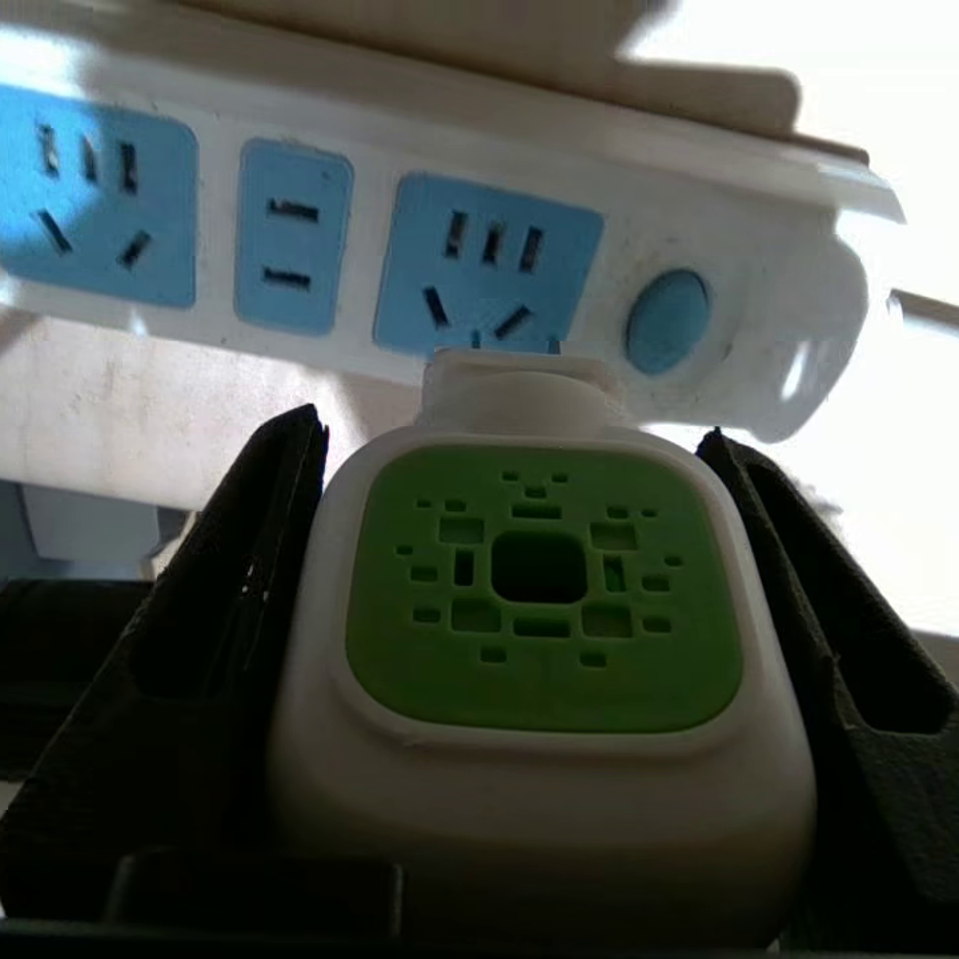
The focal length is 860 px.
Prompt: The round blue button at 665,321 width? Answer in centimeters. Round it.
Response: Roughly 2 centimeters.

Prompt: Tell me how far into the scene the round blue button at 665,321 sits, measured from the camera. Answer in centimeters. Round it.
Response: Somewhere near 17 centimeters.

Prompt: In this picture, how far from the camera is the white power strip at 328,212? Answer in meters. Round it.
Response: 0.16 meters.

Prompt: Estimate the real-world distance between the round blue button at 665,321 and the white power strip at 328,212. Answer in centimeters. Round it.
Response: I'd say 7 centimeters.

